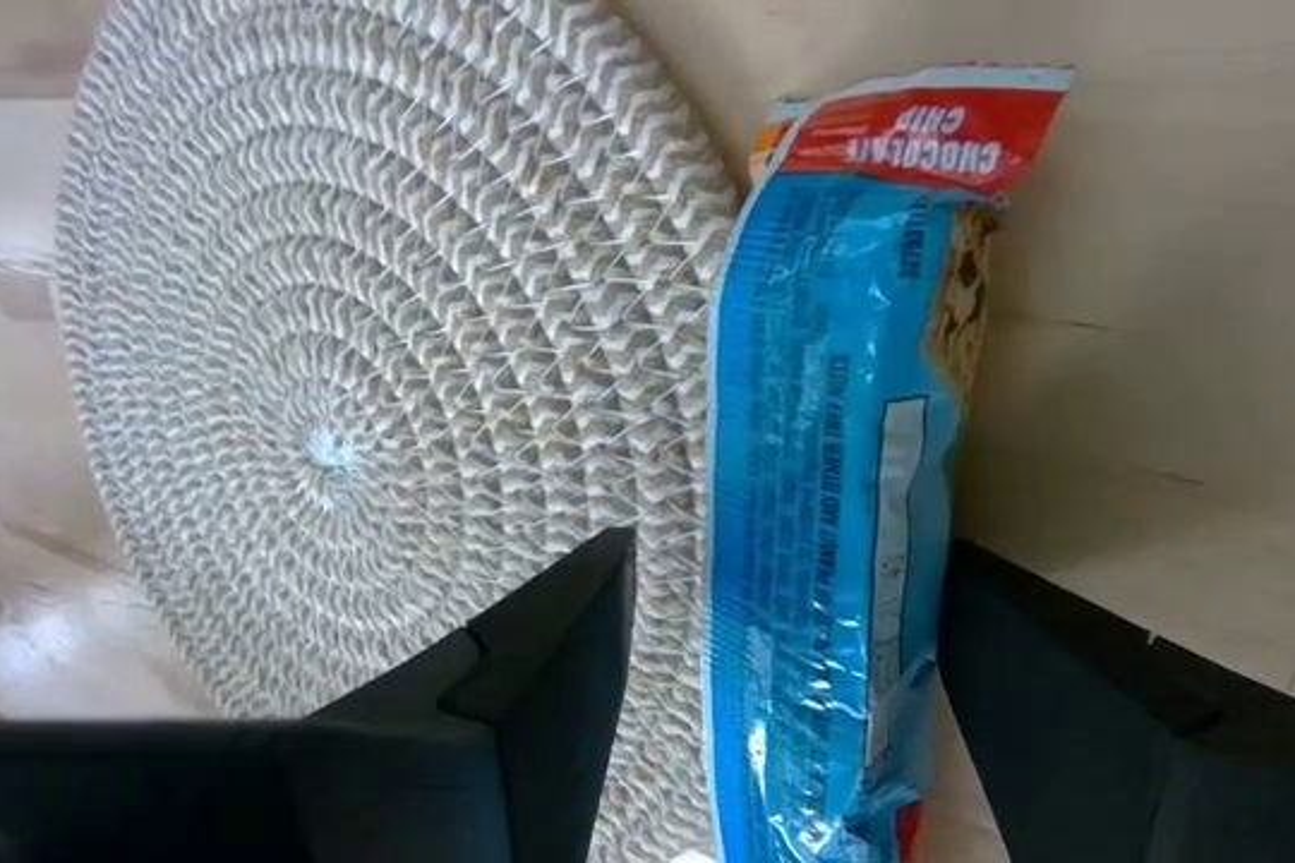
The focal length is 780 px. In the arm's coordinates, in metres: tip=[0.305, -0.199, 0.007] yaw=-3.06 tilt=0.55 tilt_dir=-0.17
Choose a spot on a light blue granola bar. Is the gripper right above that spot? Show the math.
Light blue granola bar: pixel (842, 480)
Spot straight below the gripper: (802, 573)
Offset right in the picture ≈ 0.014 m
Offset up in the picture ≈ 0.020 m
Picture right, in the arm's axes = (cos(yaw), sin(yaw)) = (cos(-3.06), sin(-3.06)) = (-0.997, -0.082)
Picture up, in the arm's axes = (-sin(yaw), cos(yaw)) = (0.082, -0.997)
Move = offset right * picture right + offset up * picture up = 0.014 * (-0.997, -0.082) + 0.020 * (0.082, -0.997) = (-0.012, -0.021) m
Goal = tip + move = (0.305, -0.199) + (-0.012, -0.021) = (0.293, -0.220) m
Length of the move = sqrt((-0.012)^2 + (-0.021)^2) = 0.024 m
Lined up (within 0.02 m)? 0.024 >= 0.02, so no
